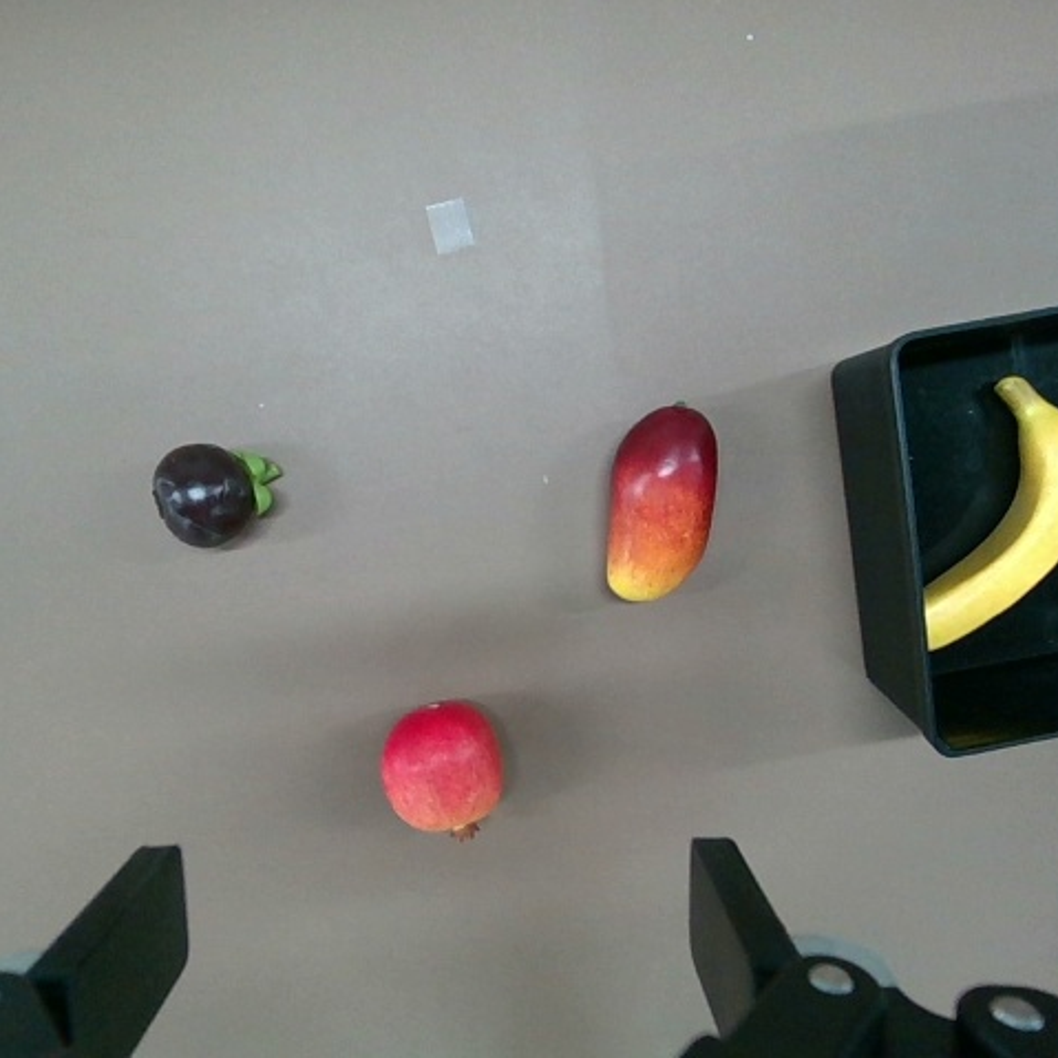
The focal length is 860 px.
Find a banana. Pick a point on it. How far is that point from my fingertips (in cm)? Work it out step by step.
Where the fingertips would meet: pixel (443, 861), depth ≈ 16.4 cm
Banana: pixel (1043, 522), depth ≈ 52.9 cm
Ahead = object depth - fingertip depth = 52.9 - 16.4 = 36.5 cm
Right of the fingertips ≈ 35.0 cm
Down from the fingertips ≈ -7.2 cm
Total distance = sqrt(ahead^2 + right^2 + down^2) = sqrt(36.5^2 + 35.0^2 + (-7.2)^2) = 51.1 cm
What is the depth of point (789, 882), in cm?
59.9
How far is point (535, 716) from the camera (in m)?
0.574
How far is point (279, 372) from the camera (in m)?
0.534
